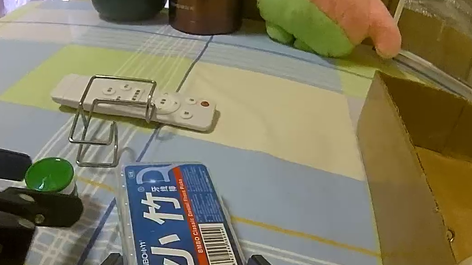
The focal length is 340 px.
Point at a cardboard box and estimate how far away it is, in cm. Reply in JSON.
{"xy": [447, 196], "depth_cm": 22.7}
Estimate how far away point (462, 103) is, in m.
0.233
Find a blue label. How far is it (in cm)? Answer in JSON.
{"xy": [183, 238], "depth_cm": 14.0}
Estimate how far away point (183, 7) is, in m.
0.430
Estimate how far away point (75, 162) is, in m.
0.243
